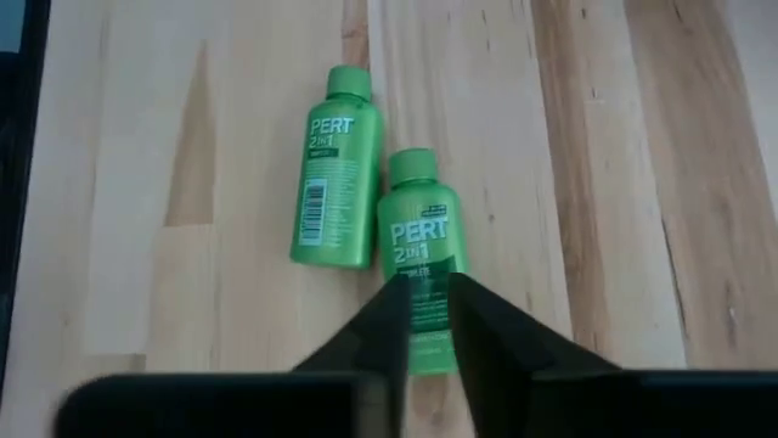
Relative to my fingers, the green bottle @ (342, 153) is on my left.
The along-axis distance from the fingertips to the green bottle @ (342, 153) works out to 8.5 cm.
